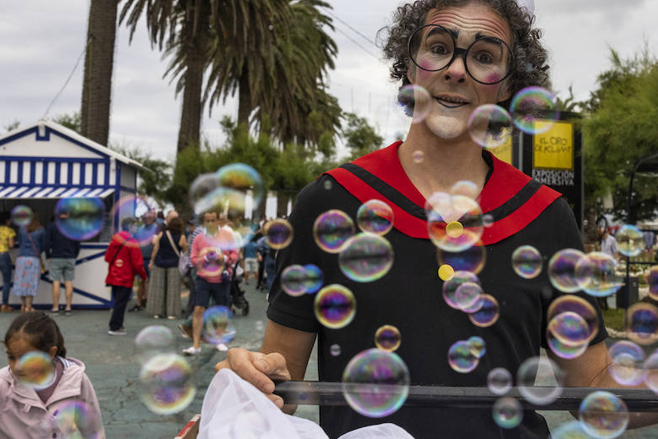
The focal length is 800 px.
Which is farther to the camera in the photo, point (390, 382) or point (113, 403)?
point (113, 403)

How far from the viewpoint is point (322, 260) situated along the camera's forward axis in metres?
1.81

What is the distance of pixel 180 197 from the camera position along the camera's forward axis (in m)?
32.8

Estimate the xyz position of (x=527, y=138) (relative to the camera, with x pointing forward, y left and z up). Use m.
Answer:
(9.92, -2.42, 0.99)

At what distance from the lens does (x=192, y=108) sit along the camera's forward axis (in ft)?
79.0

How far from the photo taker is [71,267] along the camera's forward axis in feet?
44.0

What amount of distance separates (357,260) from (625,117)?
753 inches

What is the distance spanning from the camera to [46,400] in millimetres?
3659

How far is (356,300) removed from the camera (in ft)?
5.95

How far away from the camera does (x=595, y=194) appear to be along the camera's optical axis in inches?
1183

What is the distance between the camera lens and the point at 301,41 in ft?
100

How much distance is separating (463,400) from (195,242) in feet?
29.7

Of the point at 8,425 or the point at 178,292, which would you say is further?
the point at 178,292

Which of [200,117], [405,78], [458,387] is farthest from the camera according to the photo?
[200,117]

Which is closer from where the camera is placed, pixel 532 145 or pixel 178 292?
pixel 532 145

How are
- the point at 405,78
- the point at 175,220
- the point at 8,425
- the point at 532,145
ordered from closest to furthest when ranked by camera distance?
the point at 405,78
the point at 8,425
the point at 532,145
the point at 175,220

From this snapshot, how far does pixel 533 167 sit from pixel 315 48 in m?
22.1

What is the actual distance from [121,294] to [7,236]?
10.9 feet

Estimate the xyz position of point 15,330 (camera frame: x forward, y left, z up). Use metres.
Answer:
(3.69, 1.46, -0.52)

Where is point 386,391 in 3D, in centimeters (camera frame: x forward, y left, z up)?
(155, -11, -33)

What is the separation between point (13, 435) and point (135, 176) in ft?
43.7

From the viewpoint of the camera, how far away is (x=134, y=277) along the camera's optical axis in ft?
38.6

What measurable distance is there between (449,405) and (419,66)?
2.70 feet
